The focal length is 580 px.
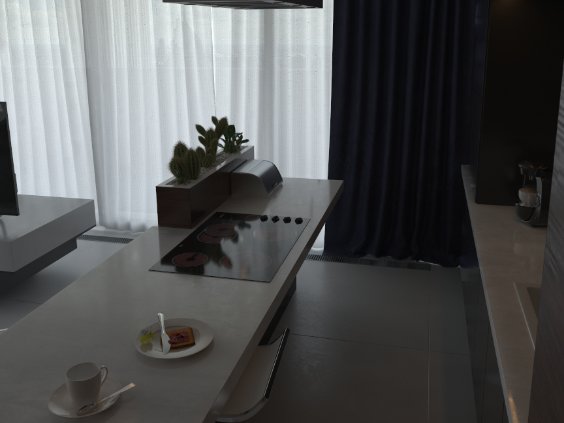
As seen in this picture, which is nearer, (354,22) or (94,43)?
(354,22)

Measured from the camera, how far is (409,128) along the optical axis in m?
4.02

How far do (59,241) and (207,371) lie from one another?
8.25 ft

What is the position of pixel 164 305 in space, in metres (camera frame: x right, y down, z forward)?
(-0.41, 0.33, 2.05)

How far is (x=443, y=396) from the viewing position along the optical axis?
2.80 meters

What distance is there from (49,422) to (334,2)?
10.7ft

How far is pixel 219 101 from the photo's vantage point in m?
4.41

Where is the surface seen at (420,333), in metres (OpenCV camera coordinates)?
(0.79, 0.69, 3.35)

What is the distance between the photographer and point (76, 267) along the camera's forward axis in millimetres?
4283

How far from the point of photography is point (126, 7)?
4.32m

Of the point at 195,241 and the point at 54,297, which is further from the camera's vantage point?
the point at 195,241

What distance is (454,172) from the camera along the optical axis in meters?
4.06

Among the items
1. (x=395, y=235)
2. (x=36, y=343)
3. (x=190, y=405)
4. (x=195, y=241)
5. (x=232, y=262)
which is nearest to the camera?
(x=190, y=405)

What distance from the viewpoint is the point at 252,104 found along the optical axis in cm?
437

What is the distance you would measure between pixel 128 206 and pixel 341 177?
187 centimetres

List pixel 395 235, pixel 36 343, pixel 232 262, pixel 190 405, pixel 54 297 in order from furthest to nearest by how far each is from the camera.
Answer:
pixel 395 235 > pixel 232 262 > pixel 54 297 > pixel 36 343 > pixel 190 405

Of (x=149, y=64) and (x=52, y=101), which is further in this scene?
(x=52, y=101)

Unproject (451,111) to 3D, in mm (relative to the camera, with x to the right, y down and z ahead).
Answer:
(1179, -697, 3961)

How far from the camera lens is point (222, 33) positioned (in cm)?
424

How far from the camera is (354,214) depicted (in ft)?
14.4

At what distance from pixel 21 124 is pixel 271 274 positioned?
3.59m

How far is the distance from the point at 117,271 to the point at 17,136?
10.5 ft

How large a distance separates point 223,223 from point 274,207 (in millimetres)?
357
